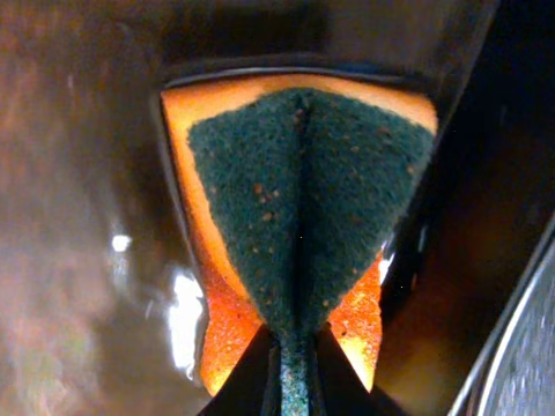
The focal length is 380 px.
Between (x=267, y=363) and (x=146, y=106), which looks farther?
(x=146, y=106)

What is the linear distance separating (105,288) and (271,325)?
0.052 metres

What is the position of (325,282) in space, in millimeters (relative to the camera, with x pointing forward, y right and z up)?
(82, 11, -16)

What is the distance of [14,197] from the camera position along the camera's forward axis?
9.6 centimetres

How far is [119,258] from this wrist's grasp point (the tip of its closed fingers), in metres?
0.051

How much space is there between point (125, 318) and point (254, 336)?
0.160 ft

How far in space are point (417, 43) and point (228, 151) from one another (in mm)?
56

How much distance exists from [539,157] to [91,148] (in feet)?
0.382

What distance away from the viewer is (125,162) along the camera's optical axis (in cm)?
9.6

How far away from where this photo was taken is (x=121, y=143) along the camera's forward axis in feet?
0.309

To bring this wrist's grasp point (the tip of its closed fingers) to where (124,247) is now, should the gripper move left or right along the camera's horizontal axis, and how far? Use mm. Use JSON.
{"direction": "left", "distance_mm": 45}

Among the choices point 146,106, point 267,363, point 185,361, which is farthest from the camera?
point 185,361

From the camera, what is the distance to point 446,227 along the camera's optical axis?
0.354 feet

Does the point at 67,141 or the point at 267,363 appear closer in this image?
the point at 267,363

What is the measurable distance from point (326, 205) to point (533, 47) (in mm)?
67

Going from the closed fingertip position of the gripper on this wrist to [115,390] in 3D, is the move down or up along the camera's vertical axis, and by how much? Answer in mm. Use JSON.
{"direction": "down", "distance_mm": 24}

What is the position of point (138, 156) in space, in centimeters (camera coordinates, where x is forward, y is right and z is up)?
(9.5, -3.5, 1.3)

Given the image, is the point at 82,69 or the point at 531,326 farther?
the point at 531,326

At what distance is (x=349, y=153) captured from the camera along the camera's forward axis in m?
0.079

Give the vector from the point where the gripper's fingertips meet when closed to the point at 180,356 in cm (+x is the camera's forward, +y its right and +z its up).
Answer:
(2.2, -3.3, -1.2)

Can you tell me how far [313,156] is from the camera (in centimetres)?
8.0

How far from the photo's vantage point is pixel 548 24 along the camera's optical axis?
3.49 inches

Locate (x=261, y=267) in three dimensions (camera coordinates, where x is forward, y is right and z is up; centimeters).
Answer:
(8.1, -0.3, -1.3)

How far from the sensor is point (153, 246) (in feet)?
0.342

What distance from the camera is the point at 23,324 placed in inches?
4.25

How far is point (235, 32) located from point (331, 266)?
0.191 feet

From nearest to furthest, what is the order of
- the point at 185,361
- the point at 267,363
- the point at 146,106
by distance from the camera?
the point at 267,363
the point at 146,106
the point at 185,361
